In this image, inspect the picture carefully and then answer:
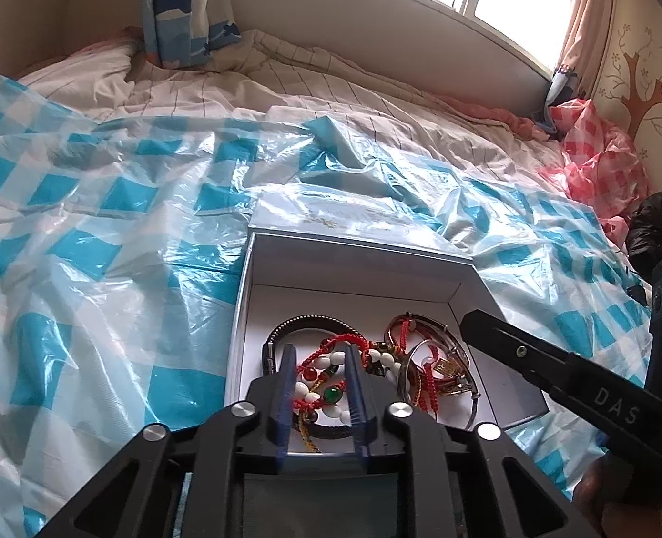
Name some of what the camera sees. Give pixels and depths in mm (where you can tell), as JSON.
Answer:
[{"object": "open white box", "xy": [347, 265], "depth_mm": 213}, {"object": "black braided bracelet", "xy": [304, 325]}, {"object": "box lid", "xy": [347, 218], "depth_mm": 315}, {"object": "red-checked plastic bag", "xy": [600, 159]}]

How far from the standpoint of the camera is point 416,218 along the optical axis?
0.344 meters

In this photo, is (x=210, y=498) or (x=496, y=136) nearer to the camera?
(x=210, y=498)

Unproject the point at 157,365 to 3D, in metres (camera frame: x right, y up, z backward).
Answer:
(-0.097, -0.054, -0.138)

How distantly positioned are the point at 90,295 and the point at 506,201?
1.982 feet

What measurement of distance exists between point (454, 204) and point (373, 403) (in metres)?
0.352

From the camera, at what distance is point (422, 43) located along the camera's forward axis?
2.482 ft

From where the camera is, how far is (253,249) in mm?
188

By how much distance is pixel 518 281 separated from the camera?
26.9cm

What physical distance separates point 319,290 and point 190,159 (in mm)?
250

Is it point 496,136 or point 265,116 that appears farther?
point 496,136

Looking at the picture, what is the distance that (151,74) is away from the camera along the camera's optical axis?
1.558ft

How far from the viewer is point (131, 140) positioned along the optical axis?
12.00 inches

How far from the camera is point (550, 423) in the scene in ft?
0.534

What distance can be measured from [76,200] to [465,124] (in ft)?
3.355

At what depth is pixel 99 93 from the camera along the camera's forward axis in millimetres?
342

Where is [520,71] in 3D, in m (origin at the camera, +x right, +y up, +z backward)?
(0.812, 0.840, -0.838)

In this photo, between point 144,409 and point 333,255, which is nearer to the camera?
point 144,409
